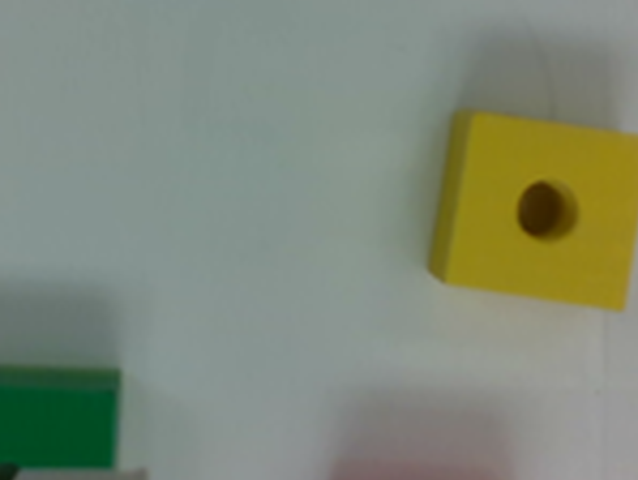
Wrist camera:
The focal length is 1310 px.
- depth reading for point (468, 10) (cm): 38.8
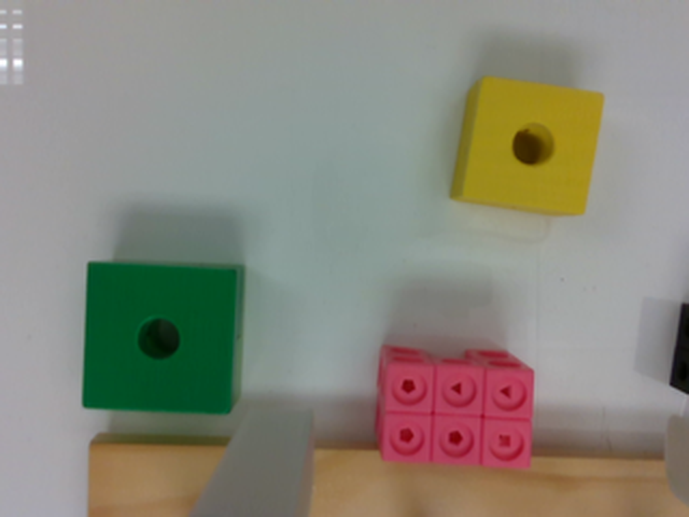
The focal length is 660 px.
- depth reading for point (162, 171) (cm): 28.9
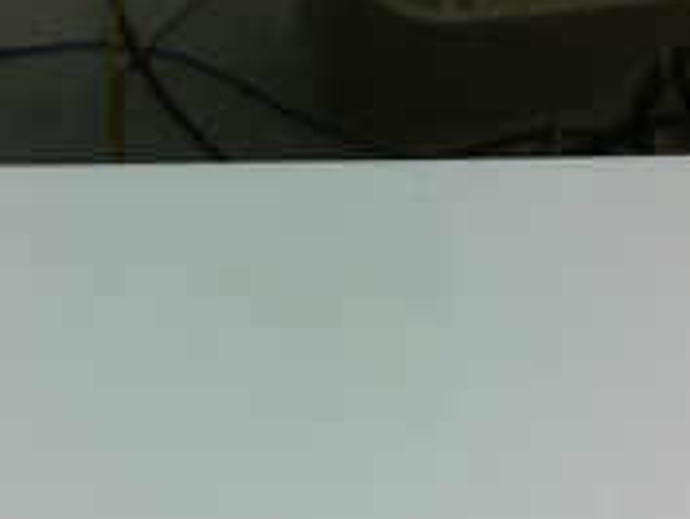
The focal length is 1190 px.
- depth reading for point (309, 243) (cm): 39.8
